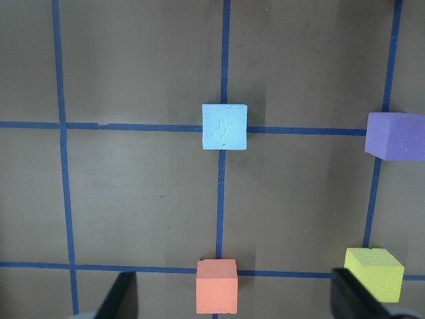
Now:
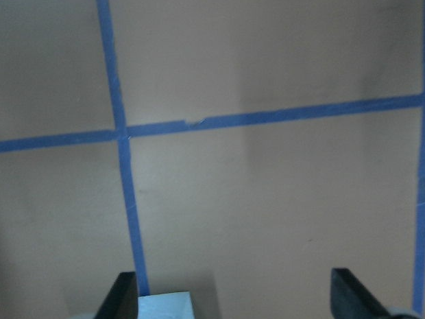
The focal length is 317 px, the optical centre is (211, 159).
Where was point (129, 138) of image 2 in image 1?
[67, 129]
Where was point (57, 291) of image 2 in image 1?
[17, 212]
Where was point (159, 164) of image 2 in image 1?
[82, 145]
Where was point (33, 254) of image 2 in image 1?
[5, 188]
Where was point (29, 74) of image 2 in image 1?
[14, 87]
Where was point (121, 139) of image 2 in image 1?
[62, 129]
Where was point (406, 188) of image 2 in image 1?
[212, 173]
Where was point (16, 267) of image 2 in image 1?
out of view
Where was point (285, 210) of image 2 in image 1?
[149, 178]
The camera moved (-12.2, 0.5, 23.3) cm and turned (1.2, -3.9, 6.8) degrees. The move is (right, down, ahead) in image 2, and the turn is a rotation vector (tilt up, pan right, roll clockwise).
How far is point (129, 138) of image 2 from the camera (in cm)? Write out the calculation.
Match in image 1: (67, 129)
Lens distortion: small
Without the rotation = (67, 129) rotated by (-1.2, 3.9, -6.8) degrees = (90, 152)
Disparity in x = 90 - 129 = -39 px
Pixels from centre = 90 - 211 = -121 px
Depth = (focal length · move right - pixels from centre · move ahead) / disparity = (317 · (-12.2) - (-121) · 23.3) / (-39) = (-3867.4 - (-2819.3)) / (-39) = -1048.1 / (-39) = 26.9 cm
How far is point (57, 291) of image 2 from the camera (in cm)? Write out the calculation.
Match in image 1: (17, 212)
Lens distortion: small
Without the rotation = (17, 212) rotated by (-1.2, 3.9, -6.8) degrees = (52, 237)
Disparity in y = 237 - 291 = -54 px
Pixels from centre = 237 - 159 = 78 px
Depth = (focal length · move down - pixels from centre · move ahead) / disparity = (317 · 0.5 - 78 · 23.3) / (-54) = (158.5 - 1817.4) / (-54) = -1658.9 / (-54) = 30.7 cm
